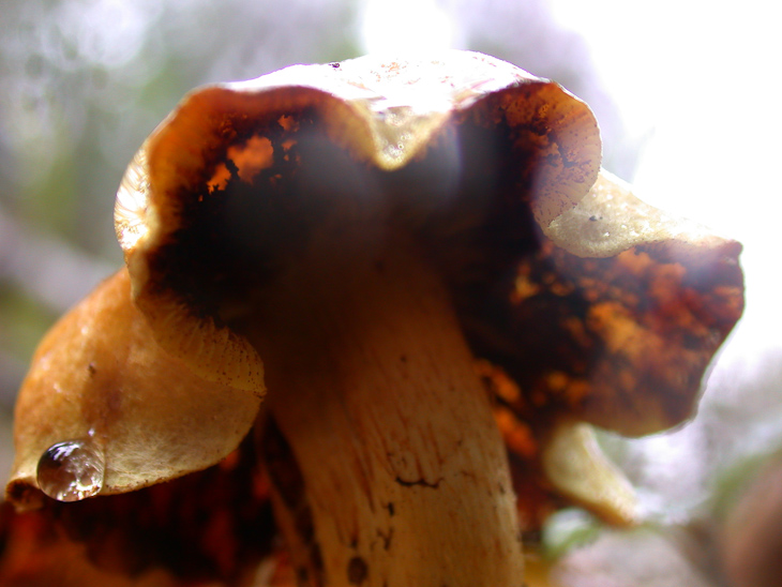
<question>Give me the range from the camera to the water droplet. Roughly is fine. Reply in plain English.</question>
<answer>From the viewpoint of this photo, the water droplet is 43 millimeters away.</answer>
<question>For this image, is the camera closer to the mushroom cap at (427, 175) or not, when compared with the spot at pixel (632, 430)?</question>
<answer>Yes</answer>
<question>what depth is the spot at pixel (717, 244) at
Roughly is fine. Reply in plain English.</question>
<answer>The camera sees the spot at pixel (717, 244) at a depth of 48 millimeters.</answer>
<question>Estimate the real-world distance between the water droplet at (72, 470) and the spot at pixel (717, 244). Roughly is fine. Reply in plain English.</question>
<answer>Going straight from the water droplet at (72, 470) to the spot at pixel (717, 244) covers 50 millimeters.</answer>
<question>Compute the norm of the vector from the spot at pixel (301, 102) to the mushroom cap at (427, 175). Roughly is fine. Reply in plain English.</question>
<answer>The spot at pixel (301, 102) and the mushroom cap at (427, 175) sit about 13 millimeters from each other.</answer>
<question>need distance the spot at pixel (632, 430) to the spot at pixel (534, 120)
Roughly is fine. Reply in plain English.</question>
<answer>The actual distance between the spot at pixel (632, 430) and the spot at pixel (534, 120) is close to 41 millimeters.</answer>
